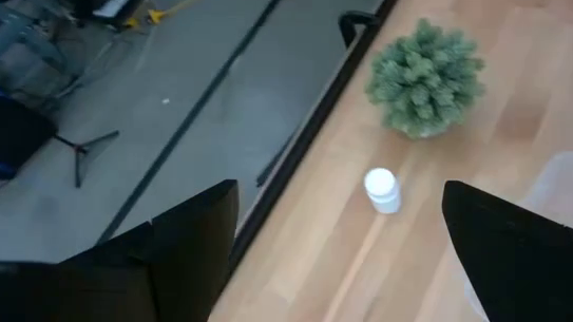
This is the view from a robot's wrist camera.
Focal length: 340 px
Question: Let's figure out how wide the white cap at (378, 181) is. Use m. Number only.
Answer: 0.037

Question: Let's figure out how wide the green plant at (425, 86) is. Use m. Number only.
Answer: 0.138

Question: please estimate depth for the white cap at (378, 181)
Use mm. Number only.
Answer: 418

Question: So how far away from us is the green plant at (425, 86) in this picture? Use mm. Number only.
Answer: 408

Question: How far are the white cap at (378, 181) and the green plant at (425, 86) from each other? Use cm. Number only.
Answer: 12.8

